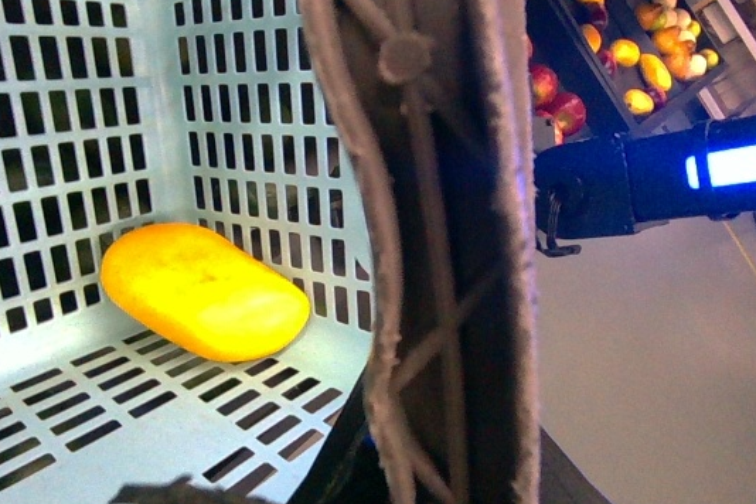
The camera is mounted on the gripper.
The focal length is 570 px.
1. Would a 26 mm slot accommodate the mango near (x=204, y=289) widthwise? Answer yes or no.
no
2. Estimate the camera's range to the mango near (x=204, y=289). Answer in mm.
Depth: 295 mm.
